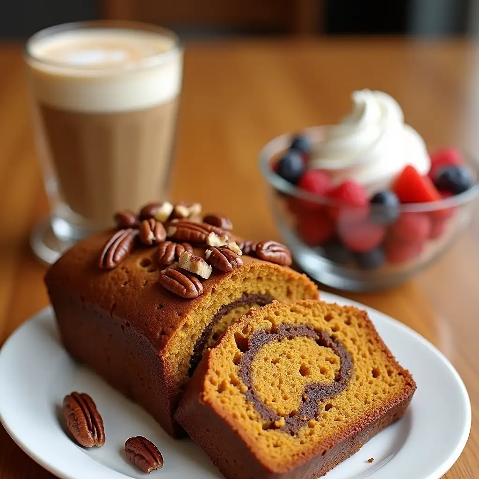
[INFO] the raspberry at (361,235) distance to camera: 54.4 cm
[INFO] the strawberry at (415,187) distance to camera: 54.4 cm
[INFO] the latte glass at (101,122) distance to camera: 58.2 cm
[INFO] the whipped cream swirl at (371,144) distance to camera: 56.8 cm
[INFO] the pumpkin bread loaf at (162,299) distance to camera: 45.5 cm
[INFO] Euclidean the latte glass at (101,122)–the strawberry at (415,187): 17.0 cm
